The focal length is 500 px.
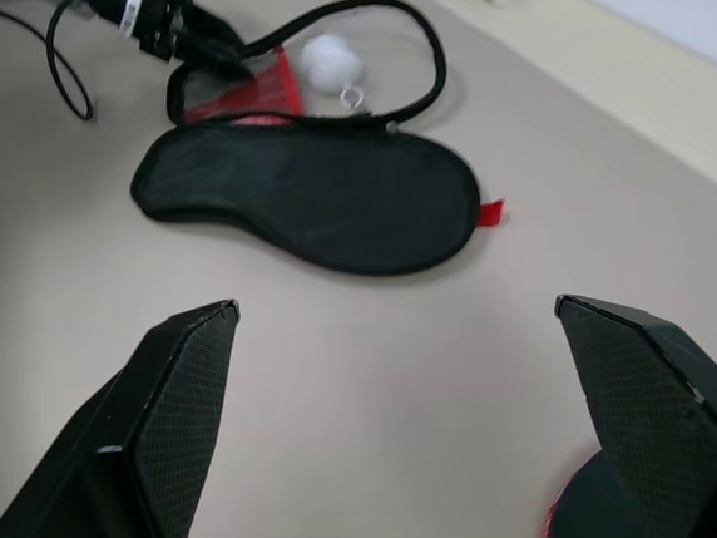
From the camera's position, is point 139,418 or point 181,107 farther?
point 181,107

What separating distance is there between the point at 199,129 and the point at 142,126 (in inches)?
2.47

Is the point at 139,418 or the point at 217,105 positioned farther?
the point at 217,105

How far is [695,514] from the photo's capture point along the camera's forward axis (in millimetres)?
65

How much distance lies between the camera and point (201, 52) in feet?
1.357

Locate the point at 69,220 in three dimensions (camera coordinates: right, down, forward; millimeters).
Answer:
(-203, -34, 339)

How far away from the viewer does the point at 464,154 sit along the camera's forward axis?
0.394 m

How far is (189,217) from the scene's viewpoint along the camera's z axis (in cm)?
34.0

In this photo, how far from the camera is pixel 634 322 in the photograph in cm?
8.0

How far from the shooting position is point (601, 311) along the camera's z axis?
0.298 ft

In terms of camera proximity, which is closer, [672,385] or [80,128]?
[672,385]

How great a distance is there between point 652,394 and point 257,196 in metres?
0.300

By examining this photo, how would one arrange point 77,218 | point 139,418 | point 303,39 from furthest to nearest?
point 303,39, point 77,218, point 139,418

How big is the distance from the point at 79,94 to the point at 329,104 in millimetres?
217

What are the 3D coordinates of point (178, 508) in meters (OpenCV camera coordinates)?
(-0.026, 0.035, 0.071)

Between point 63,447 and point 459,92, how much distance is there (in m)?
0.446

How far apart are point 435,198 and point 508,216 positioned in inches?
2.15

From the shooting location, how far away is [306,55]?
0.448 metres

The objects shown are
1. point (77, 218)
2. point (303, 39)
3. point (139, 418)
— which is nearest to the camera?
point (139, 418)

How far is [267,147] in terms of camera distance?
37.4cm

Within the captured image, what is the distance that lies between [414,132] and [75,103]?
28.9 cm

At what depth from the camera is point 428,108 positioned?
429 millimetres

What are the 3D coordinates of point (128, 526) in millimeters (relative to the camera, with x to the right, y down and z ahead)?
(-30, 33, 62)
